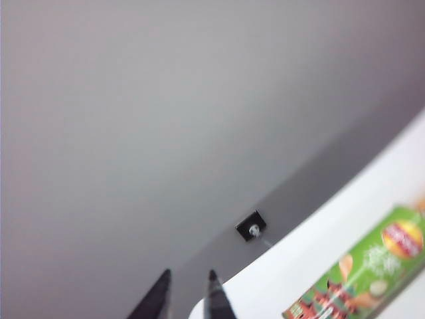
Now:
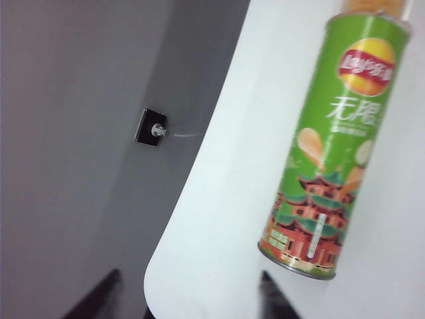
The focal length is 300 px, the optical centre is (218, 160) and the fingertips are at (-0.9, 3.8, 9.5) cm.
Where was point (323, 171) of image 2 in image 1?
[345, 282]
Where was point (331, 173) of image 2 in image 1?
[349, 285]
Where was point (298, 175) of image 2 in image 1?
[328, 277]
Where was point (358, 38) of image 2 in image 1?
[406, 220]
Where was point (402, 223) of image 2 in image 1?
out of view
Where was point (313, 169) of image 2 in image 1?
[339, 278]
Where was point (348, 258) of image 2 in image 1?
out of view
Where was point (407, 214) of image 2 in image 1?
out of view
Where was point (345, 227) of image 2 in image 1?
out of view
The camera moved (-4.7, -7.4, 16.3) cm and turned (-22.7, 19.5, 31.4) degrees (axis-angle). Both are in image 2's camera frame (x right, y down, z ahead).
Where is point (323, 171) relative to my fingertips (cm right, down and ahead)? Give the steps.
In image 1: (345, 282)
Lens distortion: small
With the camera's turn undone = (345, 282) rotated by (22.7, -19.5, -31.4) degrees = (245, 110)
Disparity in x = 245 - 323 = -78 px
Pixels from centre = 245 - 218 = 27 px
Depth = (focal length * move right - pixels from centre * move ahead) / disparity = (300 * (-4.7) - 27 * 16.3) / (-78) = (-1410 - 440.1) / (-78) = -1850.1 / (-78) = 23.7 cm
Right of the camera = (x - centre x) * depth / focal length = (323 - 218) * 23.7 / 300 = 8.3 cm
Down from the camera = (y - centre y) * depth / focal length = (171 - 160) * 23.7 / 300 = 0.9 cm
From the fingertips = (right, down, depth) - fingertips = (8.3, 0.9, 23.7) - (-0.9, 3.8, 9.5) = (9.2, -2.9, 14.2) cm
Between the fingers? no
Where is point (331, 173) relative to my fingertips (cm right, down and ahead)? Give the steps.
In image 1: (349, 285)
Lens distortion: small
With the camera's turn undone = (349, 285) rotated by (22.7, -19.5, -31.4) degrees = (249, 110)
Disparity in x = 249 - 331 = -82 px
Pixels from centre = 249 - 218 = 31 px
Depth = (focal length * move right - pixels from centre * move ahead) / disparity = (300 * (-4.7) - 31 * 16.3) / (-82) = (-1410 - 505.3) / (-82) = -1915.3 / (-82) = 23.4 cm
Right of the camera = (x - centre x) * depth / focal length = (331 - 218) * 23.4 / 300 = 8.8 cm
Down from the camera = (y - centre y) * depth / focal length = (173 - 160) * 23.4 / 300 = 1.0 cm
From the fingertips = (right, down, depth) - fingertips = (8.8, 1.0, 23.4) - (-0.9, 3.8, 9.5) = (9.7, -2.8, 13.9) cm
Between the fingers? no
